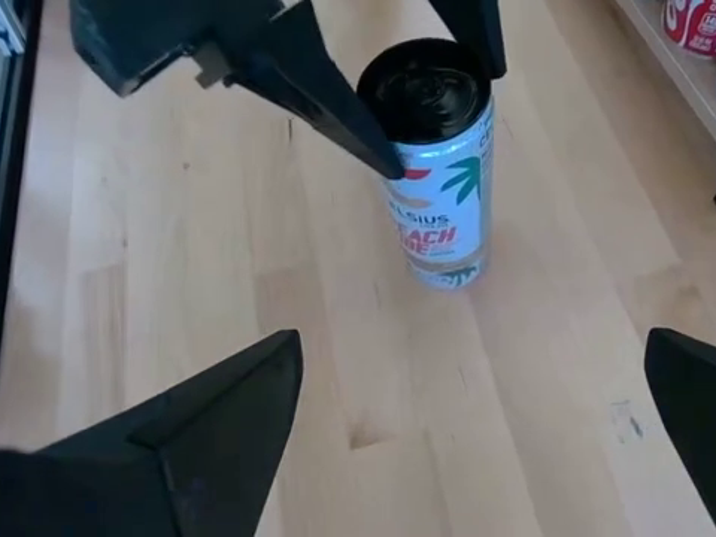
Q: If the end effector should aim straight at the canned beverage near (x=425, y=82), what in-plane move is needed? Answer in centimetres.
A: Left by 1.3 centimeters; up by 5.7 centimeters
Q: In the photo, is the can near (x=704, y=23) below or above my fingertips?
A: Above
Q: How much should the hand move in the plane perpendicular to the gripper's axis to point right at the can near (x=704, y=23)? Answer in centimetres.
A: Right by 15.9 centimeters; up by 9.3 centimeters
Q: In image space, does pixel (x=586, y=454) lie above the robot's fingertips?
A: No
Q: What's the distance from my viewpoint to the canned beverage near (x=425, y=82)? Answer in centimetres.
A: ~19.8 centimeters
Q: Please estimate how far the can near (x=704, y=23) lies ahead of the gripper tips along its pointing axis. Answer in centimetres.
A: ~23.7 centimeters
